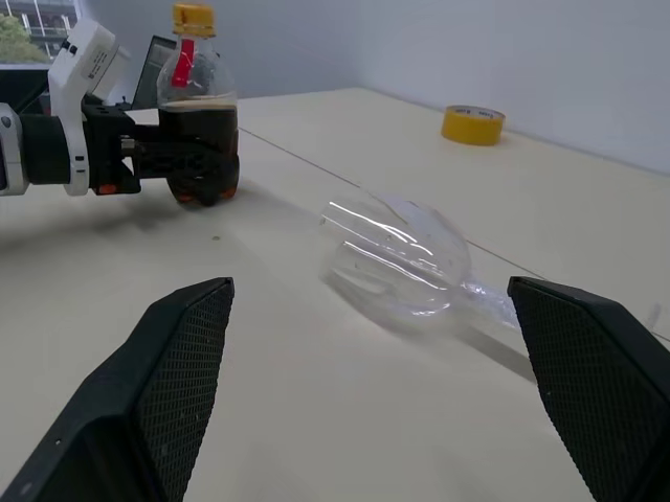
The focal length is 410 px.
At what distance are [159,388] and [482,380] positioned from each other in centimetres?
20.7

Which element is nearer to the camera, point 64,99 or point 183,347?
point 183,347

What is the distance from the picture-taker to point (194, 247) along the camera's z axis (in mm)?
327

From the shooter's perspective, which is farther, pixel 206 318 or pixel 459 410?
pixel 459 410

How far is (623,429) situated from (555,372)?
0.02 metres

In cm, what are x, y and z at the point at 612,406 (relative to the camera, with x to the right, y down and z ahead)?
(4.6, 2.5, 6.6)

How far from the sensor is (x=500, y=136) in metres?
0.69

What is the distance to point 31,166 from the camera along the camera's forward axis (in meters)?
0.27

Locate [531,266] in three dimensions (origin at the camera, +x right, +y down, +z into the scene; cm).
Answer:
(17.0, 1.4, 34.0)

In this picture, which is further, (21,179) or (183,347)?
(21,179)

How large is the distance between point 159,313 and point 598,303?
0.08 metres

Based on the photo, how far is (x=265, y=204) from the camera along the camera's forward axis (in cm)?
40.4

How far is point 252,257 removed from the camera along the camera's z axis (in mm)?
321

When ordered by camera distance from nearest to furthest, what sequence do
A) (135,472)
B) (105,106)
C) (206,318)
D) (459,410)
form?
(135,472) < (206,318) < (459,410) < (105,106)

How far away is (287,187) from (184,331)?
14.94 inches

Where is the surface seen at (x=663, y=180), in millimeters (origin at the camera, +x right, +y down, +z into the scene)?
(478, -98, 576)

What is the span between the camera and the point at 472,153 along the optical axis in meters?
0.60

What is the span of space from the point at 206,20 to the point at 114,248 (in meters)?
0.19

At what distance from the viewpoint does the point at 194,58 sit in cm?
32.0

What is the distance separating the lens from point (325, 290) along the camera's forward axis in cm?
29.2

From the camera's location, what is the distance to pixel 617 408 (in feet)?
0.21

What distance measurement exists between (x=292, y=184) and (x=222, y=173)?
0.10 m

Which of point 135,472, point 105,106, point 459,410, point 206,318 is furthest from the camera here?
point 105,106
